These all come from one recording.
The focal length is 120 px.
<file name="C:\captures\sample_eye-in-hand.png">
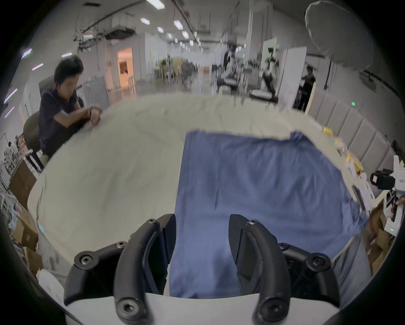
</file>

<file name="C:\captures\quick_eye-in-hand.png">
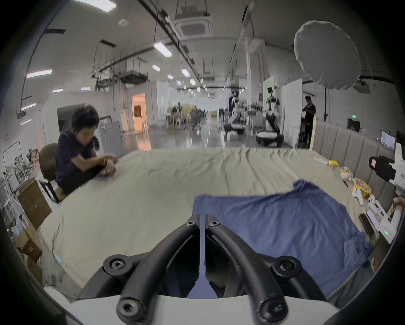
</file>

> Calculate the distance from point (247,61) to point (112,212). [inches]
285.7 in
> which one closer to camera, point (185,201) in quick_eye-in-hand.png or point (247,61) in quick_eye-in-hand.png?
Point (185,201) in quick_eye-in-hand.png
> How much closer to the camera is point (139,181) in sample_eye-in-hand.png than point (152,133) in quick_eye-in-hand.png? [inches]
194.7 in
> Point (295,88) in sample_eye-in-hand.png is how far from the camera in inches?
73.2 in
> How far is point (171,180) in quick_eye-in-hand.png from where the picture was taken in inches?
23.3 in
